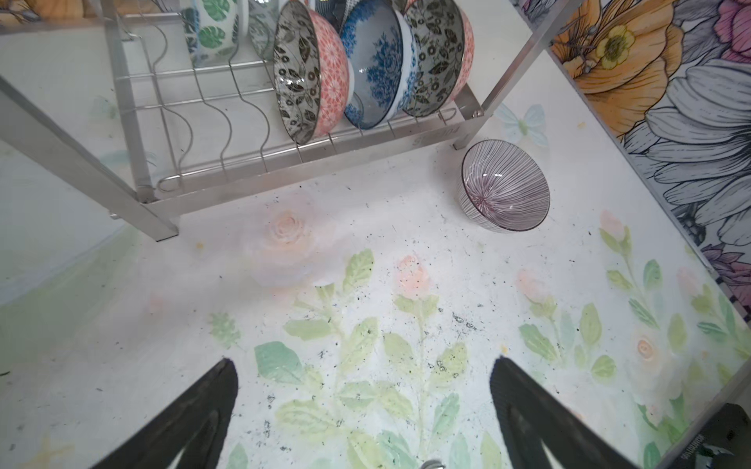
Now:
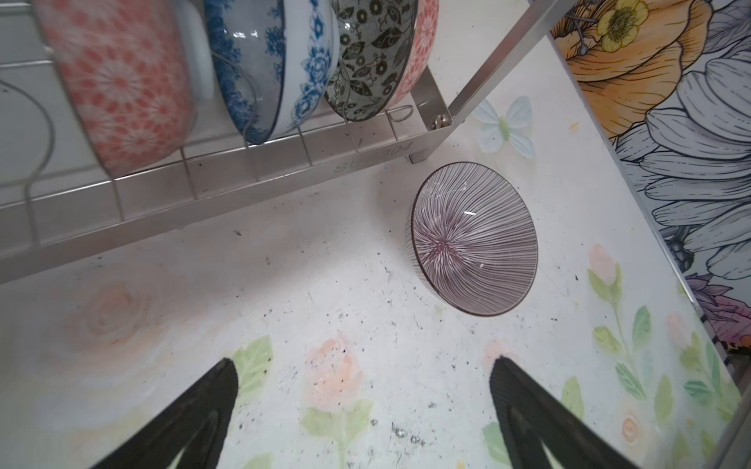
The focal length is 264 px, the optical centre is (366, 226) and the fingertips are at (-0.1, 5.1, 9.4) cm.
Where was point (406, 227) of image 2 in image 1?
[457, 184]
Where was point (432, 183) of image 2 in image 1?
[472, 153]
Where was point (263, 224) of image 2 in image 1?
[363, 184]
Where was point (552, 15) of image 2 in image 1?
[546, 36]
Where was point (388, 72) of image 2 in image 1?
[440, 88]
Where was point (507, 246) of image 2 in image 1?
[527, 197]
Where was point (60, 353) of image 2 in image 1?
[262, 246]
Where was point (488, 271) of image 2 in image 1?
[515, 215]
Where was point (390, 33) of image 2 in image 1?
[440, 64]
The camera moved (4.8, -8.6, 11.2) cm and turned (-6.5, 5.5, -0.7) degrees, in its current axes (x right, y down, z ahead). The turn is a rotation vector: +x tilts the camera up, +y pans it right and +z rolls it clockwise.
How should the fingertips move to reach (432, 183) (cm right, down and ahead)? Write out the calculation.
Same point in image 1: (472, 153)
Lens distortion: small, but non-square pixels can throw off triangulation
Depth ≈ 20.4 cm
Right of the camera ≈ 5.1 cm
Down from the camera ≈ -3.1 cm
Offset = (right, down, depth) - fingertips = (5.1, -3.1, 20.4) - (-0.1, 5.1, 9.4) = (5.2, -8.2, 11.0) cm
Between the fingers? no
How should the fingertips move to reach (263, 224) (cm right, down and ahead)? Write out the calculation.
Same point in image 1: (363, 184)
Lens distortion: small
With the camera's turn undone = (363, 184) rotated by (6.5, -5.5, 0.7) degrees = (338, 152)
Parallax in x = 338 - 263 = 75 px
Pixels from centre = 338 - 366 = -28 px
Depth = (focal length × move right - pixels from centre × move ahead) / parallax = (264 × 4.8 - (-28) × 11.2) / 75 = (1267.2 - (-313.6)) / 75 = 1580.8 / 75 = 21.1 cm
Right of the camera = (x - centre x) × depth / focal length = (263 - 366) × 21.1 / 264 = -8.2 cm
Down from the camera = (y - centre y) × depth / focal length = (224 - 226) × 21.1 / 264 = -0.2 cm
Offset = (right, down, depth) - fingertips = (-8.2, -0.2, 21.1) - (-0.1, 5.1, 9.4) = (-8.1, -5.3, 11.7) cm
Between the fingers? no
